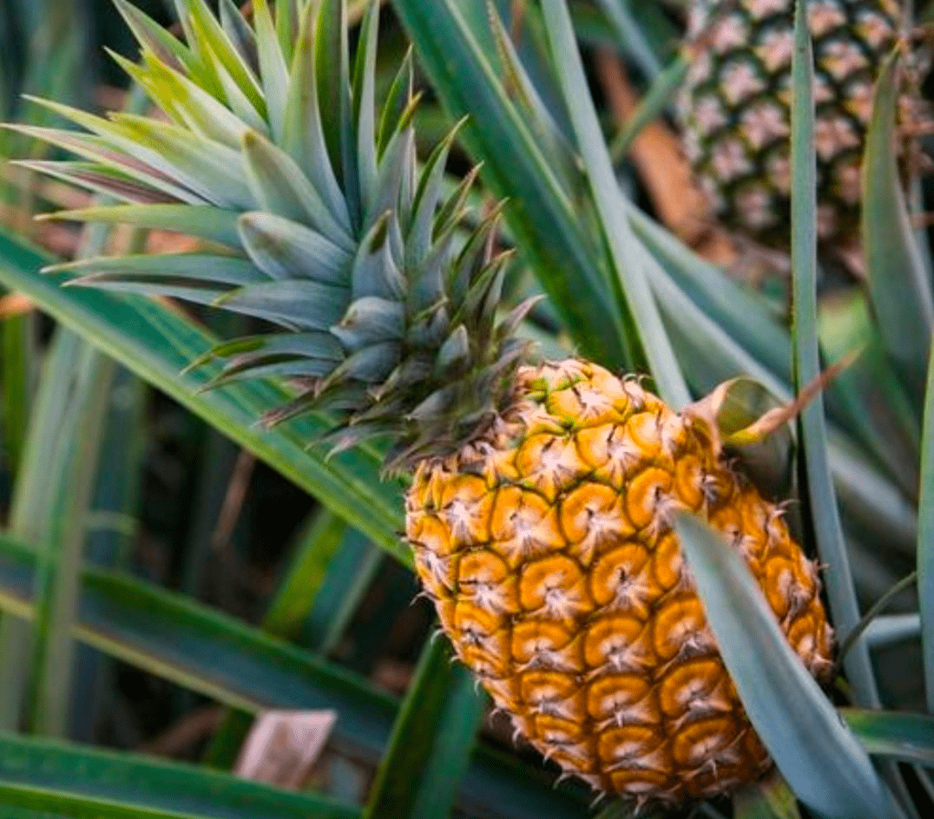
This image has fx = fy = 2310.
Input: How far away from the viewer does the pineapple fruit segment at (x=604, y=581) sit in inches? Tell me briefly.
Output: About 30 inches.
Input: How far does the spot at (x=355, y=571) lie from the point of view of this shot in inches? Tell me briefly.
Output: Close to 41 inches.
Input: At what distance from the camera does the spot at (x=34, y=466) appear in inches? Tell me briefly.
Output: It's 43 inches away.
Input: please estimate depth for the spot at (x=588, y=276)
I need it in inches. Tell me briefly.
Output: The spot at (x=588, y=276) sits about 35 inches away.
Input: distance camera the spot at (x=535, y=143)
I need it in inches. Tell me briefly.
Output: Depth: 35 inches.
Input: The pineapple fruit segment at (x=604, y=581) to the spot at (x=355, y=571), how far in inches? Tell me briefly.
Output: Around 12 inches, point to point.
